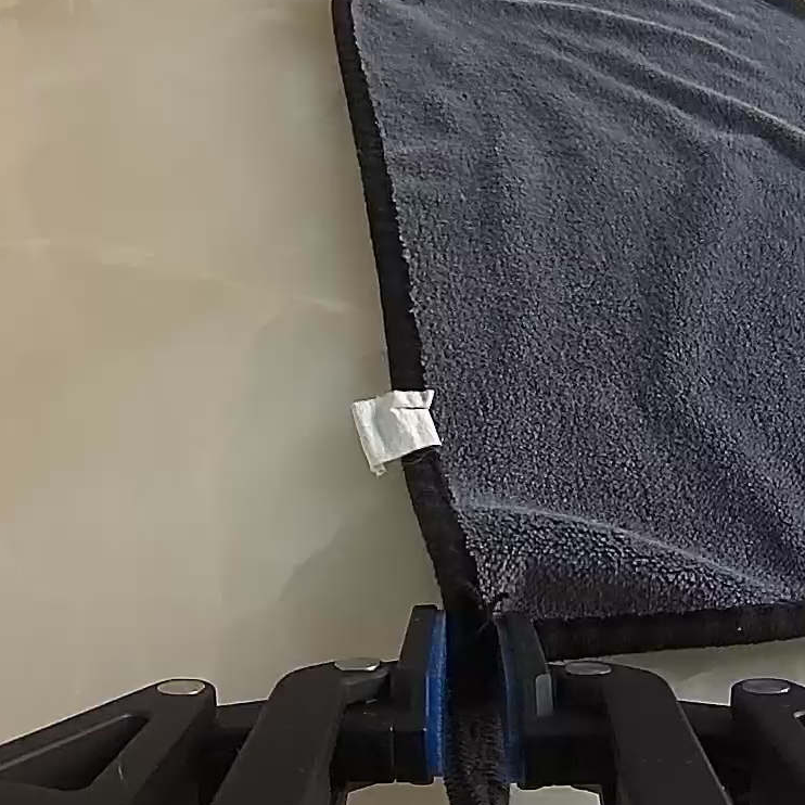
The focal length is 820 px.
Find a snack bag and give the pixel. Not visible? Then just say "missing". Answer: missing
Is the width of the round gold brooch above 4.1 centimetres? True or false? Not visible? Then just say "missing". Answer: missing
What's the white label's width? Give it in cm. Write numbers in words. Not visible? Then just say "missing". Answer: two centimetres
